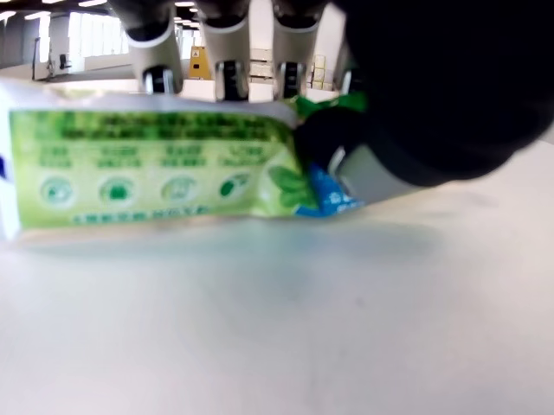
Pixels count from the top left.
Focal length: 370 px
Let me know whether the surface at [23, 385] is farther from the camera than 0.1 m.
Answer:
Nope.
